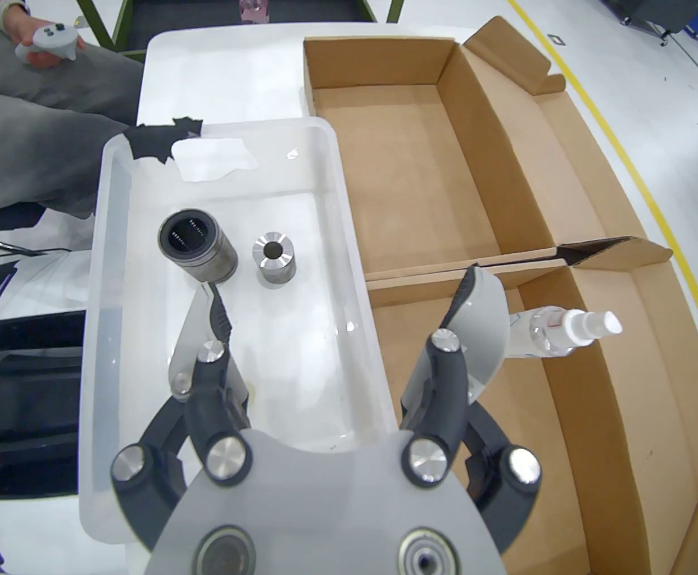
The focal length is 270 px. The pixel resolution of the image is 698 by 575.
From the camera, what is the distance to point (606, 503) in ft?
0.779

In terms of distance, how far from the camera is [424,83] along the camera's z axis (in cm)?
39.0

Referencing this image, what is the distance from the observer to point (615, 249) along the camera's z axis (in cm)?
24.6

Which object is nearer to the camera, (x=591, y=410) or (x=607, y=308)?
(x=591, y=410)

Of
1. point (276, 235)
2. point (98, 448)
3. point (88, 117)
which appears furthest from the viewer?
point (88, 117)

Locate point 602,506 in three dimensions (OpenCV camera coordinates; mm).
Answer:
(245, 212, 241)

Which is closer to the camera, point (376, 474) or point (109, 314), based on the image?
point (376, 474)

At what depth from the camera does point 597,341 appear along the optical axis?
242mm

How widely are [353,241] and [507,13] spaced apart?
99.36 inches

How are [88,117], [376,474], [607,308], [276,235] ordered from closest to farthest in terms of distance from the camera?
[376,474] → [276,235] → [607,308] → [88,117]

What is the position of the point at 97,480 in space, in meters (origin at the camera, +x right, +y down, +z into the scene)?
(-0.156, 0.121, 0.152)

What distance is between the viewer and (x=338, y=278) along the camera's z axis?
285 mm

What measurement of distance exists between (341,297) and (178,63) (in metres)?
0.431

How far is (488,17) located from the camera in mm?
1535

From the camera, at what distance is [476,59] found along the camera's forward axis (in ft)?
1.124

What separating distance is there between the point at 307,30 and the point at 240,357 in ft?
1.691

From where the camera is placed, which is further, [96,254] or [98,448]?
[96,254]

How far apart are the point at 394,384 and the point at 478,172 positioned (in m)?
0.287

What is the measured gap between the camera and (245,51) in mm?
375

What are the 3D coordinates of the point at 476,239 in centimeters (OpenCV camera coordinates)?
(15.7, -6.0, 33.1)

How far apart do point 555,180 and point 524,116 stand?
11.0 centimetres

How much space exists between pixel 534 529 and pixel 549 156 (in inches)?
17.36

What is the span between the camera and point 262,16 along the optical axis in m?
0.604
